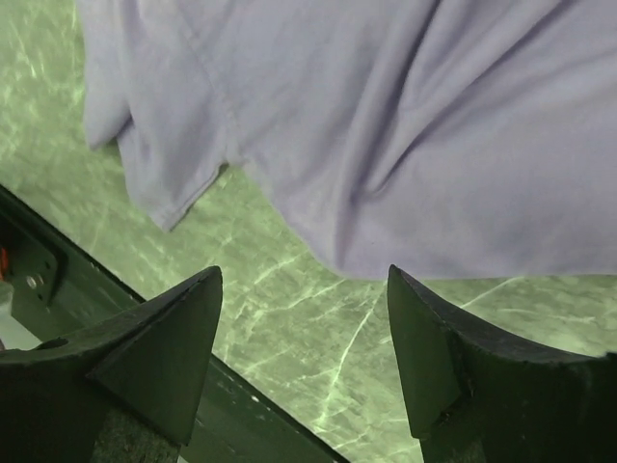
line length the surface at (90, 177) to the surface at (475, 49) (m) ... 0.30
the surface at (90, 177) distance to camera (m) ... 0.31
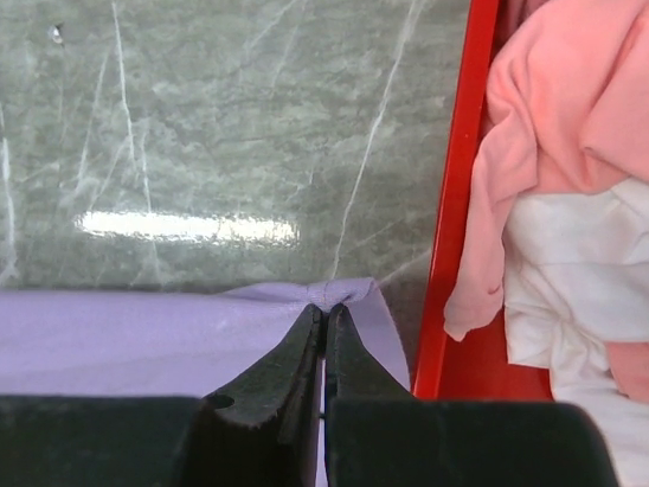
line length the surface at (314, 52) to the surface at (560, 199) (m) ... 0.19
the surface at (313, 39) distance to camera (m) ... 0.32
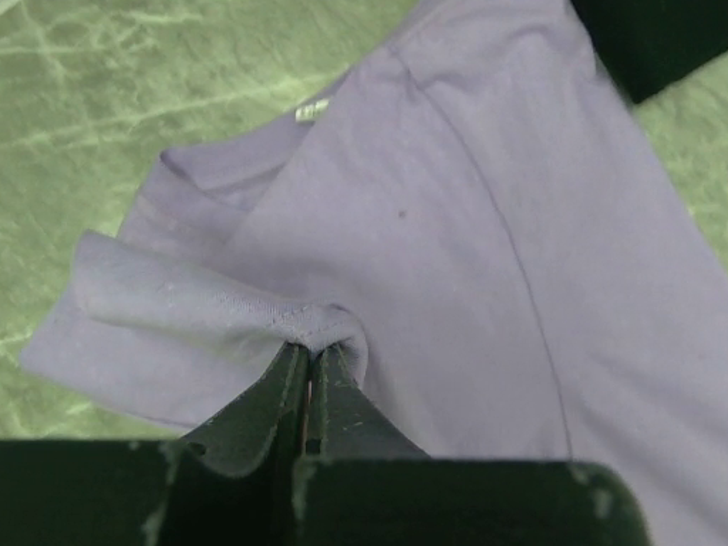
line length the surface at (659, 452) to the surface at (104, 17) (m) ... 0.37
the surface at (659, 452) distance to camera (m) ... 0.30
